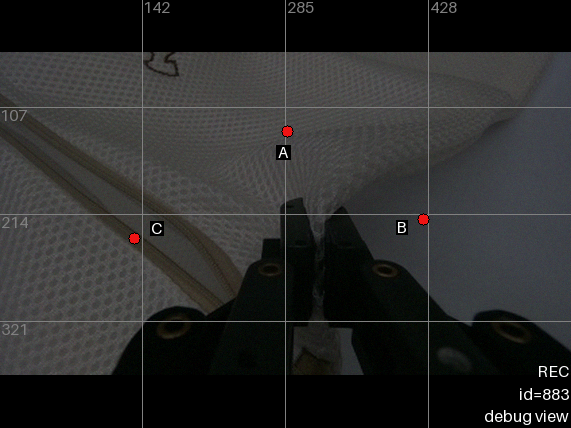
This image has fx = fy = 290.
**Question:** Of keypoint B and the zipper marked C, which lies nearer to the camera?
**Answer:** the zipper marked C

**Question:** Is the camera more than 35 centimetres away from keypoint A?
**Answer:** no

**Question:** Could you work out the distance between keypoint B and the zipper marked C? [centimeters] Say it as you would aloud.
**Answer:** fifteen centimetres

